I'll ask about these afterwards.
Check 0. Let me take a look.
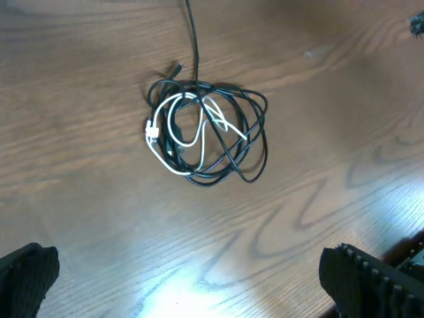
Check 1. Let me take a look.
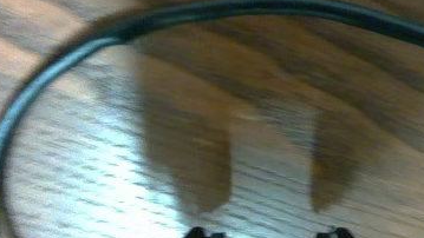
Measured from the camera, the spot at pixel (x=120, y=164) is 10.3 centimeters away.
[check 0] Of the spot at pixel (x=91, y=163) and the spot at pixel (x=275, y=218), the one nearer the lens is the spot at pixel (x=91, y=163).
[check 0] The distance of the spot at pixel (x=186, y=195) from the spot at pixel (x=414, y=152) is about 52.5 centimeters.
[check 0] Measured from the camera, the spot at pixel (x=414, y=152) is 64.6 centimeters away.
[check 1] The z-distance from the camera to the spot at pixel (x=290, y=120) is 9.5 centimeters.
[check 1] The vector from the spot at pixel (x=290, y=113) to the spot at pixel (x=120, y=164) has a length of 4.5 centimeters.
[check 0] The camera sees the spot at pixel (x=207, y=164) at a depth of 45.2 centimeters.
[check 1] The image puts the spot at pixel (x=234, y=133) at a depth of 9.8 centimeters.
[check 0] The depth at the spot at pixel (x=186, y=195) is 43.1 centimeters.
